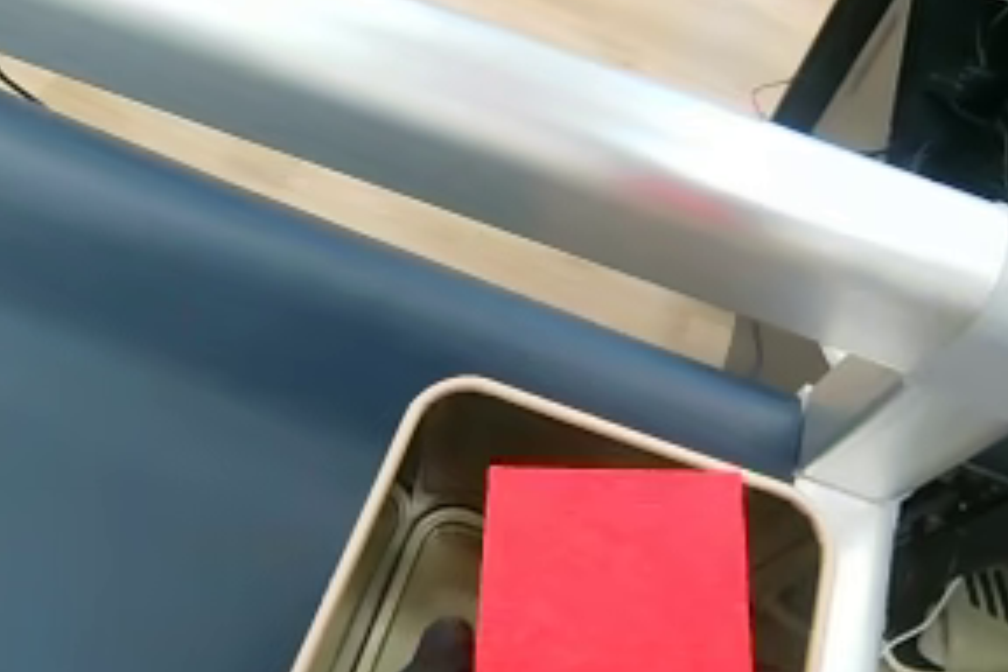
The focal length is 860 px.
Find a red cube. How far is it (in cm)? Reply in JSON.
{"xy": [617, 600], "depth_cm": 12.0}
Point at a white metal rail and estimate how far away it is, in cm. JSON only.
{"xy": [351, 68], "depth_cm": 17.2}
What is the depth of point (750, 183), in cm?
17.4
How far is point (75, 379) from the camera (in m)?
0.224
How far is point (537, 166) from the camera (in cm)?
17.5
